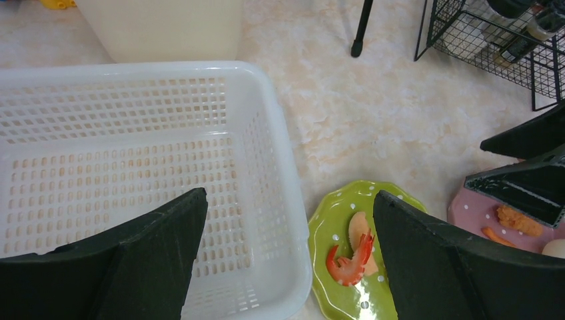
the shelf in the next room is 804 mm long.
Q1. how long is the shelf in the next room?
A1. 804 mm

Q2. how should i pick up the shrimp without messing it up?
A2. grip it gently around the middle so it doesn't get squashed or slip.

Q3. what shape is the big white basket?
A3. rectangular with rounded corners

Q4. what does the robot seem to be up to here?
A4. it looks like it's picking up or sorting food pieces on the plates.

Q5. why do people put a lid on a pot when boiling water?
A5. it keeps the heat in so the water boils faster.

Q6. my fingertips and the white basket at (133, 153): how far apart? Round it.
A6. approx. 29 cm

